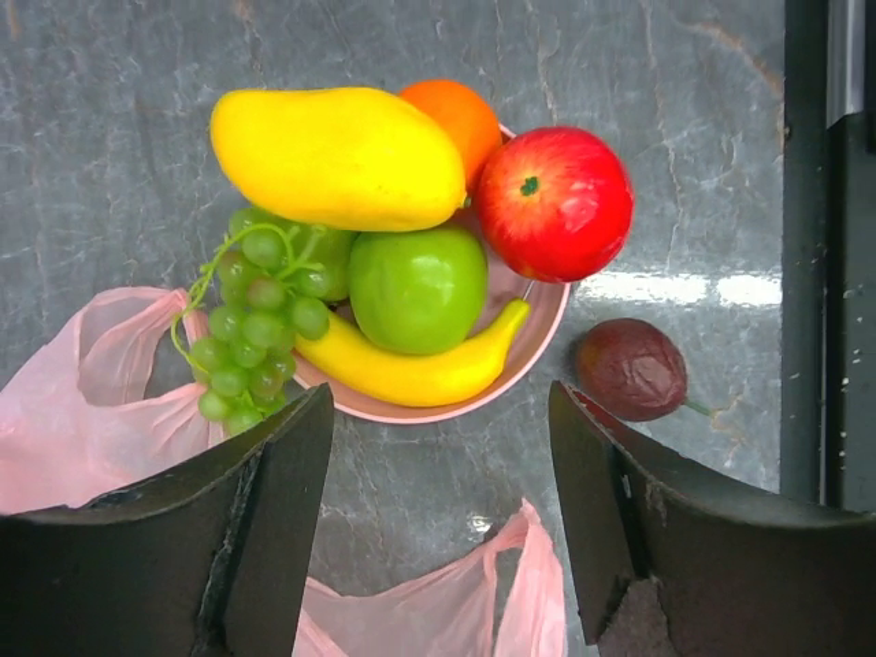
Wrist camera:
Q: As seen in the photo, which lies farther from the camera: the red apple or the banana?
A: the banana
Q: Find the true width of the red apple. A rough figure will do.
A: 3 in
Q: How far back from the lens is the plum? A rough figure will do.
A: 11 in
